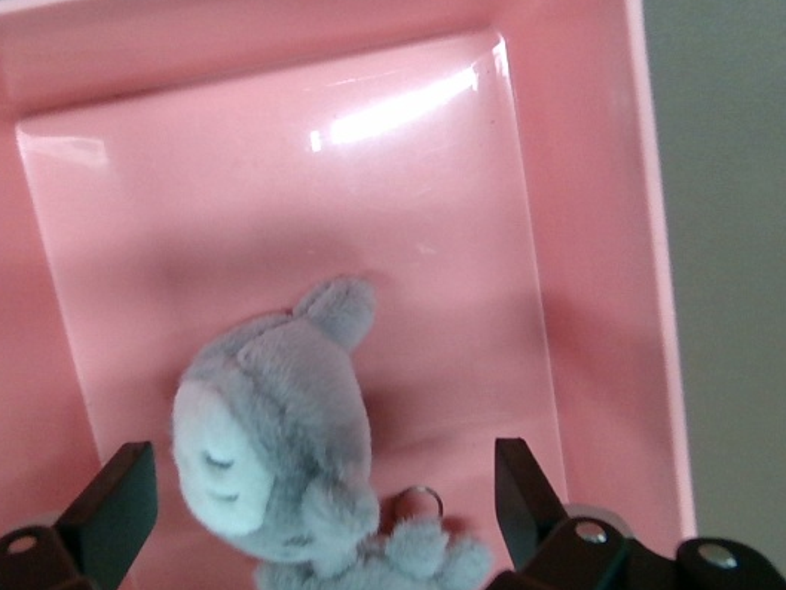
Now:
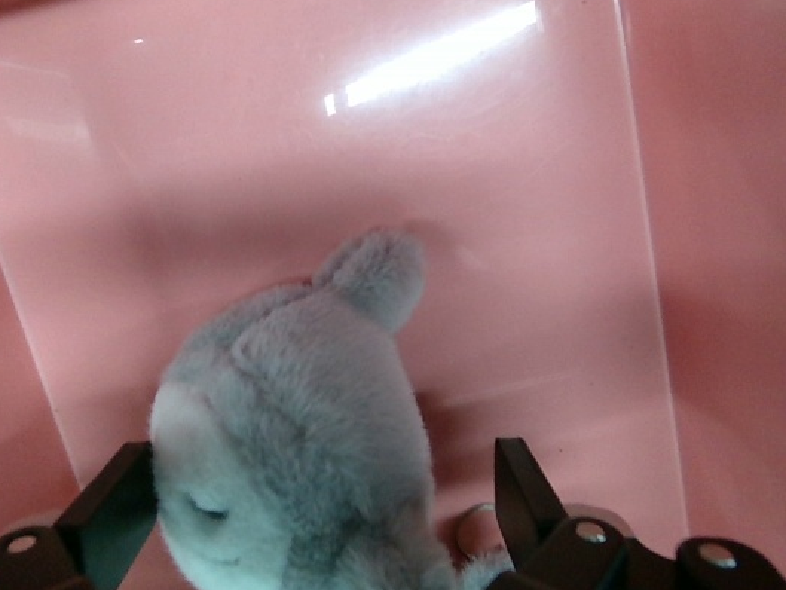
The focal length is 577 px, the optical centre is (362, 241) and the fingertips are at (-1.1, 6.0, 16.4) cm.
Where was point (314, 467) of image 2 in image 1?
[290, 432]
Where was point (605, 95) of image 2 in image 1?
[506, 181]
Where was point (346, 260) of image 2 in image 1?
[318, 298]
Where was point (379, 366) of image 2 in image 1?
[337, 371]
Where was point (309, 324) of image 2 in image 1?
[290, 341]
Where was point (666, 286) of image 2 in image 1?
[546, 303]
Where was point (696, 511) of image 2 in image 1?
[572, 473]
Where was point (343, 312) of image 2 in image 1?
[314, 334]
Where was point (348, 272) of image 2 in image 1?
[319, 307]
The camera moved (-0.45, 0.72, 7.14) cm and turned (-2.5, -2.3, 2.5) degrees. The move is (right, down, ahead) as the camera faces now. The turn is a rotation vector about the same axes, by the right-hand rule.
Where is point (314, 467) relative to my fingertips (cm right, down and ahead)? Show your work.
Same point in image 1: (290, 432)
Lens distortion: small
Without the rotation = (290, 432) rotated by (2.5, 2.3, -2.5) degrees = (322, 406)
Shift in y = 406 − 467 = -61 px
Pixels from centre = 406 − 241 = 165 px
Depth = (focal length × move down − pixels from centre × move ahead) / shift = (577 × 0.72 − 165 × 7.14) / (-61) = (415.44 − 1178.1) / (-61) = -762.66 / (-61) = 12.5 cm
Right of the camera = (x − centre x) × depth / focal length = (314 − 362) × 12.5 / 577 = -1.0 cm
Down from the camera = (y − centre y) × depth / focal length = (467 − 241) × 12.5 / 577 = 4.9 cm
Offset = (right, down, depth) − fingertips = (-1.0, 4.9, 12.5) − (-1.1, 6.0, 16.4) = (0.1, -1.1, -3.9) cm
Would closing now pinch that exact spot? maybe
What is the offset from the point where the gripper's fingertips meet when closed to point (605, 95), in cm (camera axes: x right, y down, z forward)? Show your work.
Same point in image 1: (506, 181)
Lens distortion: small
Without the rotation = (506, 181) rotated by (2.5, 2.3, -2.5) degrees = (528, 148)
Shift in x = 528 − 605 = -77 px
Pixels from centre = 528 − 362 = 166 px
Depth = (focal length × move right − pixels from centre × move ahead) / shift = (577 × (-0.45) − 166 × 7.14) / (-77) = (-259.65 − 1185.24) / (-77) = -1444.89 / (-77) = 18.8 cm
Right of the camera = (x − centre x) × depth / focal length = (605 − 362) × 18.8 / 577 = 7.9 cm
Down from the camera = (y − centre y) × depth / focal length = (95 − 241) × 18.8 / 577 = -4.8 cm
Offset = (right, down, depth) − fingertips = (7.9, -4.8, 18.8) − (-1.1, 6.0, 16.4) = (9.0, -10.8, 2.4) cm
Would closing now pinch that exact spot? no
